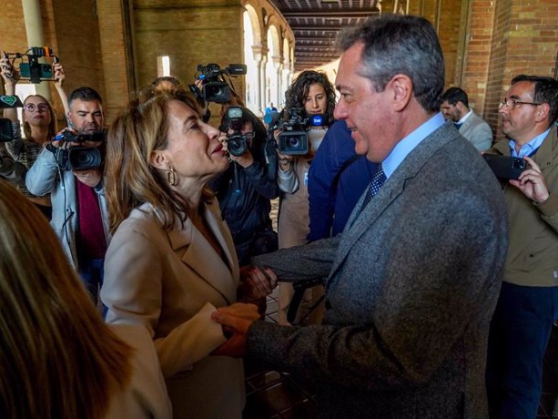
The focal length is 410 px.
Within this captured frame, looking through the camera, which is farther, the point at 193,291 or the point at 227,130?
the point at 227,130

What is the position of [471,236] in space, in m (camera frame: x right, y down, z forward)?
(0.45, 0.06, 0.95)

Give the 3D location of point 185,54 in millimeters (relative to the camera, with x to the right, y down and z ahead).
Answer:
(-3125, -5182, 13726)

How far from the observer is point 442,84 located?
1.19 metres

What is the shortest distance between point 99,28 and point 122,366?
13647 millimetres

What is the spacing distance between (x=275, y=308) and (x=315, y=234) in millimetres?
1377

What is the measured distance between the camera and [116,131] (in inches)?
62.5

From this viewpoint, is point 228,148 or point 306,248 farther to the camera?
point 228,148

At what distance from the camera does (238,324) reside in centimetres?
122

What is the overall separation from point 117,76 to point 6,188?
13.0 metres

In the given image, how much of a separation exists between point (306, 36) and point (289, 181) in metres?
31.8

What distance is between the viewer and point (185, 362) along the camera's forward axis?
120 cm

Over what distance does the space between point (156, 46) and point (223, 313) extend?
46.4 ft

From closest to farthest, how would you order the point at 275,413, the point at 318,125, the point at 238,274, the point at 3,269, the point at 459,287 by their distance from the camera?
1. the point at 3,269
2. the point at 459,287
3. the point at 238,274
4. the point at 275,413
5. the point at 318,125

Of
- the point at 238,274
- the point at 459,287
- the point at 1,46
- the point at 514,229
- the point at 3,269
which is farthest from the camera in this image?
the point at 1,46

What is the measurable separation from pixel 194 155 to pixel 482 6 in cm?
613

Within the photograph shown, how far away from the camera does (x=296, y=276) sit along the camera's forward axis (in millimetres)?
1750

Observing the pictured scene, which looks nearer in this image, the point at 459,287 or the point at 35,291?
the point at 35,291

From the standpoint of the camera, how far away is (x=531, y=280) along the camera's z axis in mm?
2093

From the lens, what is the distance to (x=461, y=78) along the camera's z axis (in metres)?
6.50

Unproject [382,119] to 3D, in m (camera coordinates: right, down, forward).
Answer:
(0.31, -0.27, 1.21)

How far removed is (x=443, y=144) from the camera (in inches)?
43.4

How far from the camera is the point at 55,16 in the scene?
404 inches
